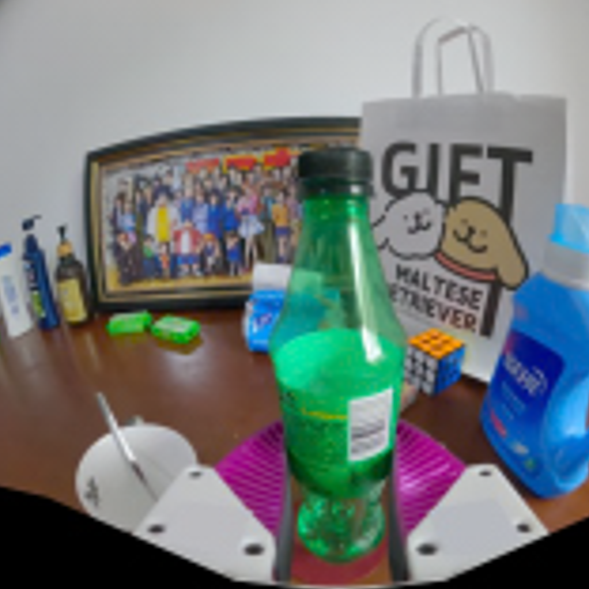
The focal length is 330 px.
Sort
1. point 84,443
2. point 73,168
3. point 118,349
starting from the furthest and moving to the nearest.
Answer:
point 73,168, point 118,349, point 84,443

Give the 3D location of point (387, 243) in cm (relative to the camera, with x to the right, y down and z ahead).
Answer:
(12.9, -7.3, 45.1)

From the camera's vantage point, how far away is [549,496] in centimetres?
17.7

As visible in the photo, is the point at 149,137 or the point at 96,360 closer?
the point at 96,360

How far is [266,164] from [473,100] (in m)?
0.40

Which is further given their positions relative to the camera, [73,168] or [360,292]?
[73,168]

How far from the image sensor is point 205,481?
9.5 cm

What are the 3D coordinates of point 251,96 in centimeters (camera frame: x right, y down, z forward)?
(-10.2, -40.1, 58.3)

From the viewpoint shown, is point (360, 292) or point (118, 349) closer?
point (360, 292)

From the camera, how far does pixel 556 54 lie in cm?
45.9

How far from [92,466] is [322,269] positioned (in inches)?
8.40

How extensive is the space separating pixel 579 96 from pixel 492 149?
69.0 cm

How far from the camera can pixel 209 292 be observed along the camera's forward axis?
24.43 inches

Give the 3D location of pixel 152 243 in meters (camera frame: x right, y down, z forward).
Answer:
(-0.287, -0.100, 0.616)

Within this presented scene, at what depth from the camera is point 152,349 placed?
503 mm

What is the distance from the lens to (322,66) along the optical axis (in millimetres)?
556

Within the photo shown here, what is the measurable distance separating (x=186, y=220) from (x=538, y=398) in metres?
0.61

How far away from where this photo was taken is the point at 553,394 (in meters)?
0.18

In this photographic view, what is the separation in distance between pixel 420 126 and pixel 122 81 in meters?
0.66

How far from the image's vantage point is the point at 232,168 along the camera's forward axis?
0.59 m

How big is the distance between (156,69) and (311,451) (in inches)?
30.57

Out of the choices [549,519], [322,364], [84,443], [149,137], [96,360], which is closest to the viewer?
[322,364]

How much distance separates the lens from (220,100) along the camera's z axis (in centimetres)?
58.5
